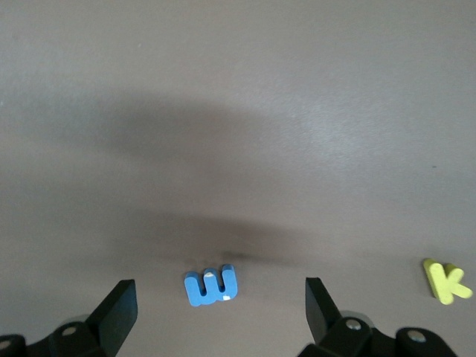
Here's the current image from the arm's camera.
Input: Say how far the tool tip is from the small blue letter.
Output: 1.9 inches
